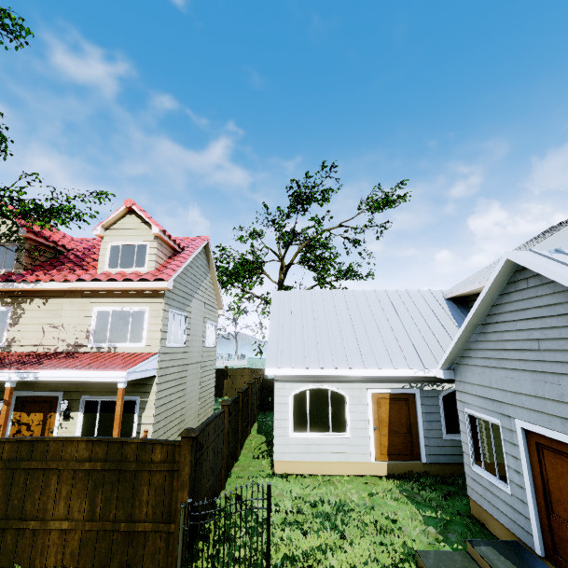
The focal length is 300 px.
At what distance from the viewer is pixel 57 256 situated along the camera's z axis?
39.5 ft

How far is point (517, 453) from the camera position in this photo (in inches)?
232

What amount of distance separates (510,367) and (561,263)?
2268 mm

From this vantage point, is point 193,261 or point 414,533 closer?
point 414,533

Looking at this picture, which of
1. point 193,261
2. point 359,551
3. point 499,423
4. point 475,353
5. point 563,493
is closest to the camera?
point 563,493

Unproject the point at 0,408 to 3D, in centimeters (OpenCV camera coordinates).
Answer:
(-927, 406, 973)

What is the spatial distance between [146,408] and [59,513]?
13.5ft

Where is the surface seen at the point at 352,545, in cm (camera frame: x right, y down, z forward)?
(143, 549, 634)

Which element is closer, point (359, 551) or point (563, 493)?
point (563, 493)

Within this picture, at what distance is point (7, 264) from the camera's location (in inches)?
436

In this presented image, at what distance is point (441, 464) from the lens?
381 inches

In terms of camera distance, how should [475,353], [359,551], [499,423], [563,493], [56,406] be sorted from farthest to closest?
1. [56,406]
2. [475,353]
3. [499,423]
4. [359,551]
5. [563,493]

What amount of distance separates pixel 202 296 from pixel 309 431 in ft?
27.6

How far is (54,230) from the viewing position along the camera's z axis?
13.3m

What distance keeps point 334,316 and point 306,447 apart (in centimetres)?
488

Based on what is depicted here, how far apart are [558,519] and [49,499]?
30.2ft

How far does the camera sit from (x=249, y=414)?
1430 cm

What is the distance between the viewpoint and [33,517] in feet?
18.9

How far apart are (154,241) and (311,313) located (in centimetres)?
678

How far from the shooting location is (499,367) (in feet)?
21.0

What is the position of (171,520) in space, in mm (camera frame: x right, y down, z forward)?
(-2144, 4501, 5699)

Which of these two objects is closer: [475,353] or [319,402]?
[475,353]

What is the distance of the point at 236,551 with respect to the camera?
609 cm
